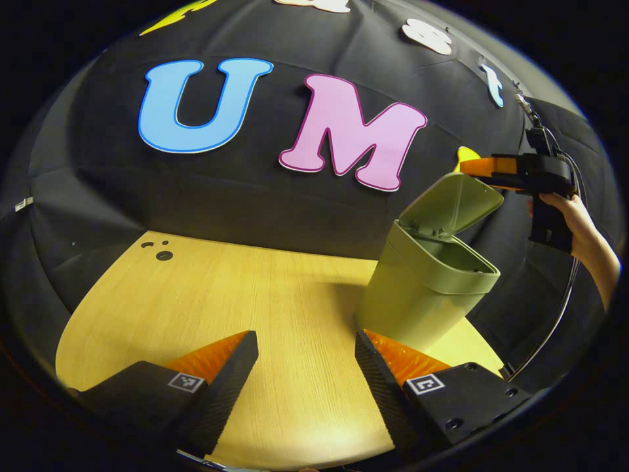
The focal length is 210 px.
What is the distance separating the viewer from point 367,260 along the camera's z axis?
2.580 ft

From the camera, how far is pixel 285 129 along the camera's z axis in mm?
447

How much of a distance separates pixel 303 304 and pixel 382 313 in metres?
0.203

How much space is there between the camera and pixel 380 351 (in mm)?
110

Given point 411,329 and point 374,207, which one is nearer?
point 411,329

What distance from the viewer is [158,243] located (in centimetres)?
54.1

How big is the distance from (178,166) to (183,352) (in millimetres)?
503

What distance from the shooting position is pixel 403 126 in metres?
0.473

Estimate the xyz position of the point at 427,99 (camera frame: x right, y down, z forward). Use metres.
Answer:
(0.336, -0.453, 0.424)

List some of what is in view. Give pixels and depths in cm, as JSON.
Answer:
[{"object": "pale wood-grain bench", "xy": [252, 308], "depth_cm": 44.4}]

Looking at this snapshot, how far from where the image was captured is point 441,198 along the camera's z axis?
323 mm

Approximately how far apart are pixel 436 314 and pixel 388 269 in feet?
0.473

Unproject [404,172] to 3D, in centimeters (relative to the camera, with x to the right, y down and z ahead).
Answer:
(26.6, -21.4, 55.5)

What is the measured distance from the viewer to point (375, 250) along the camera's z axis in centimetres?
72.9

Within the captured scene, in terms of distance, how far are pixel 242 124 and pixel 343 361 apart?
64.1cm

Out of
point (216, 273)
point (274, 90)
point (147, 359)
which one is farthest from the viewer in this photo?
point (216, 273)

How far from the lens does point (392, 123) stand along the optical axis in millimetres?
465

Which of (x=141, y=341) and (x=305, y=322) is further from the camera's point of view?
(x=305, y=322)
